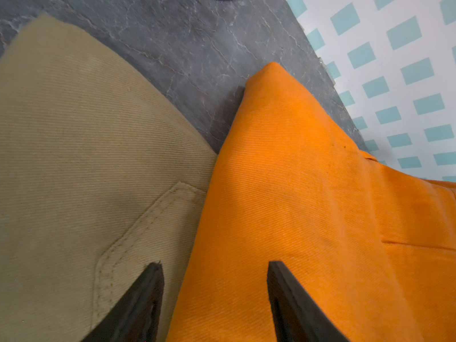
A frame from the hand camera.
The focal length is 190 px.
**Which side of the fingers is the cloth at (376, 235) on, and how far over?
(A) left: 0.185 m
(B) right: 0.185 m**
B

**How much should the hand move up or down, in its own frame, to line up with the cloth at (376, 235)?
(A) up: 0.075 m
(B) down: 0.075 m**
B

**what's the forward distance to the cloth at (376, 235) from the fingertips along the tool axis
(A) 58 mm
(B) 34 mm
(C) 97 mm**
C

